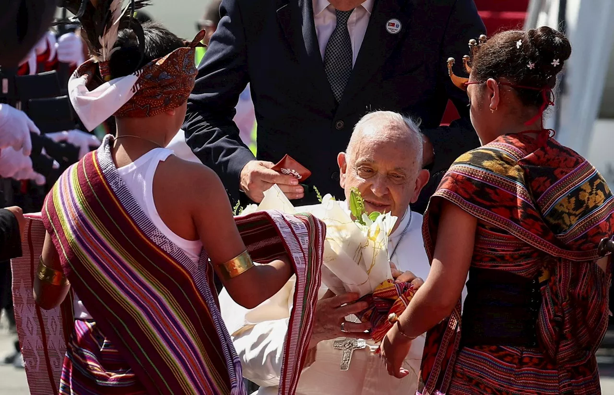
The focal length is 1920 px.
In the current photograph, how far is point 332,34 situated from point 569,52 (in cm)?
215

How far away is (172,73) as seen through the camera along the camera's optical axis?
215 inches

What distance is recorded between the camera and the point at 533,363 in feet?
18.3

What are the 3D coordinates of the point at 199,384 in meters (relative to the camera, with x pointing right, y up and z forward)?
(-0.30, -0.52, 5.33)

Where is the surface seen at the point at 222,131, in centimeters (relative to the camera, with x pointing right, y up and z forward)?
(-35, 27, 801)

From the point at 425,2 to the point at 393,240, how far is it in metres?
1.06

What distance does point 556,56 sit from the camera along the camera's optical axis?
5.73 m

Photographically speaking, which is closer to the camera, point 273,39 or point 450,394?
point 450,394

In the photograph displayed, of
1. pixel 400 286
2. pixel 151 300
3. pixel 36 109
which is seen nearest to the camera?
pixel 151 300

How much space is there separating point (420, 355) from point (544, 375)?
1.21 metres

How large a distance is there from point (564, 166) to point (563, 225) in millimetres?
213

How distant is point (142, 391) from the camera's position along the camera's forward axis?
17.2 feet

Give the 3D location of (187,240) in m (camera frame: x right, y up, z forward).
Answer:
(-0.33, -0.12, 5.28)

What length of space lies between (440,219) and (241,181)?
1847mm

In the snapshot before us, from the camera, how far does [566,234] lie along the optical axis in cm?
544

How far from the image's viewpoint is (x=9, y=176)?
12.8 metres

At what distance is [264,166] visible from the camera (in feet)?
23.5

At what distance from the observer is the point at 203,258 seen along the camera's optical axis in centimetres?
545

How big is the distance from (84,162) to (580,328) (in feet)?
4.98

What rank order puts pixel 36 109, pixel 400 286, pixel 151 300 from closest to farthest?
pixel 151 300
pixel 400 286
pixel 36 109

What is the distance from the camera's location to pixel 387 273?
6.22 meters

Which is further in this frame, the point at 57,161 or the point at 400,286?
the point at 57,161

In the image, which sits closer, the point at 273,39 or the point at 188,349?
the point at 188,349
